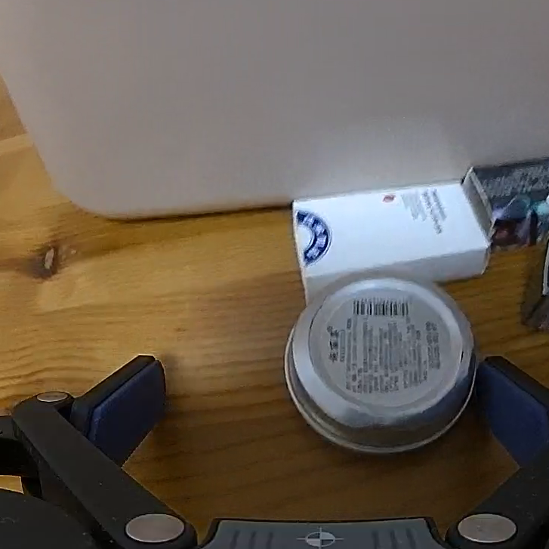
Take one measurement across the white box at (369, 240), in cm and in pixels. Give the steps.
True size ≈ 6.3 cm
Edge pixels: (297, 250), (488, 225)
Size in pixels = √((488 − 297)² + (250 − 225)²) = 193 px
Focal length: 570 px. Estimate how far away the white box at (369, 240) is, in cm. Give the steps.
Depth = focal length × true size / size in pixels = 570 × 6.3 / 193 = 18.6 cm
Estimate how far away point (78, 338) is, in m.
0.170
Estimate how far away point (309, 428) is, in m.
0.154
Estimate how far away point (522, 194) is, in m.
0.179
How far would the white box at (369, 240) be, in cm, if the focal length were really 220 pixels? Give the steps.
Depth = focal length × true size / size in pixels = 220 × 6.3 / 193 = 7.2 cm
